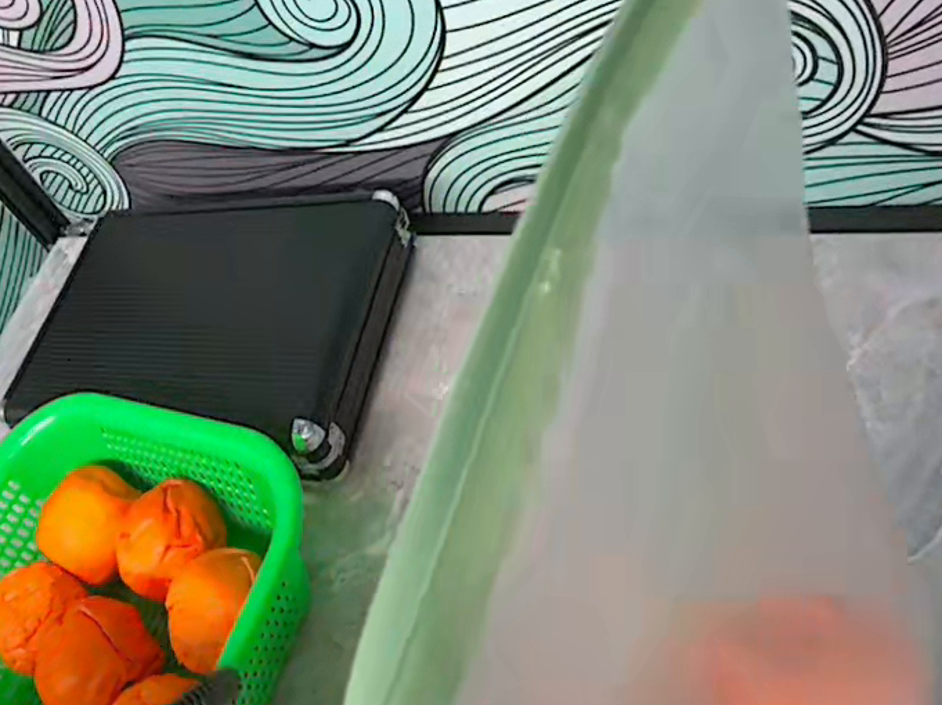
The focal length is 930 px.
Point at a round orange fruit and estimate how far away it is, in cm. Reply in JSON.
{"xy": [172, 527], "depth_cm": 56.6}
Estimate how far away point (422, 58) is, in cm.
63.7
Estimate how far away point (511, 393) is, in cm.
9.5
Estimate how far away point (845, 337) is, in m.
0.552
